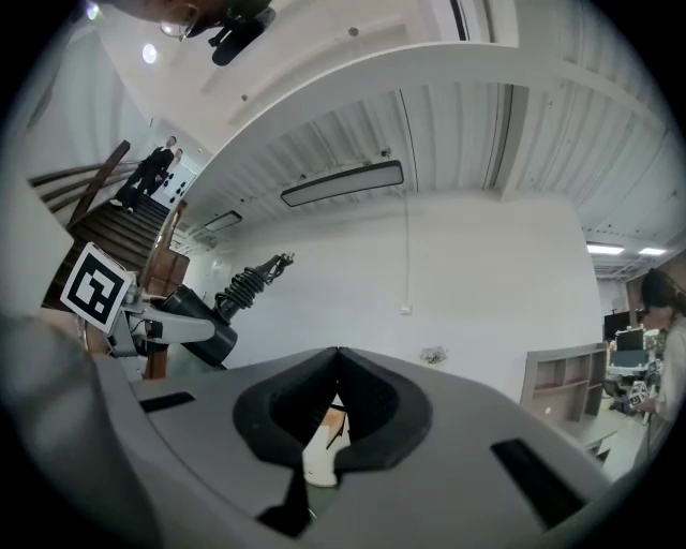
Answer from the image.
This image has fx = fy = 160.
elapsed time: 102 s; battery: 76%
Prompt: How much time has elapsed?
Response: The elapsed time is 102 s.

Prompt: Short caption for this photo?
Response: Fisheye gripper view of a white-walled workspace

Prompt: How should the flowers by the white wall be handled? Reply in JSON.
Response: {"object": "flowers", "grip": "gentle", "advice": "Hold low down and avoid crushing the petals"}

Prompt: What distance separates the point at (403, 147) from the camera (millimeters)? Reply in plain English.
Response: I'd estimate 1055 millimeters.

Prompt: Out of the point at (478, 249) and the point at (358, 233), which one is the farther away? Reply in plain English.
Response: The farther one is the point at (358, 233).

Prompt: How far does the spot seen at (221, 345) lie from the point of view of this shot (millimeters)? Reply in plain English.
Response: The depth is 179 millimeters.

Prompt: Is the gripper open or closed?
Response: Closed or nearly closed

